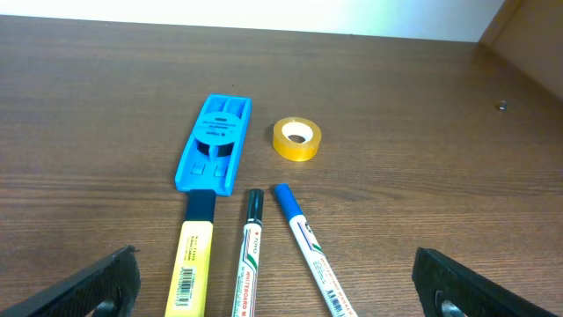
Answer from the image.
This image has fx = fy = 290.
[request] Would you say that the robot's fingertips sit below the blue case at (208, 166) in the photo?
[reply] Yes.
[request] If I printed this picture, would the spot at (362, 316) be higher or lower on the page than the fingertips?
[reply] The spot at (362, 316) is lower in the picture.
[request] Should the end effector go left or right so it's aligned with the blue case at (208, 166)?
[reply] Hmm, left.
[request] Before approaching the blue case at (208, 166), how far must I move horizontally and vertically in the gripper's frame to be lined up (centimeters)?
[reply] It's 7.3 cm to the left and 5.7 cm down in the gripper's frame.
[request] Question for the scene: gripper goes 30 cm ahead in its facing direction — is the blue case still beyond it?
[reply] no
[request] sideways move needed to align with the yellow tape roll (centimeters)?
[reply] It comes to 2.3 cm to the right.
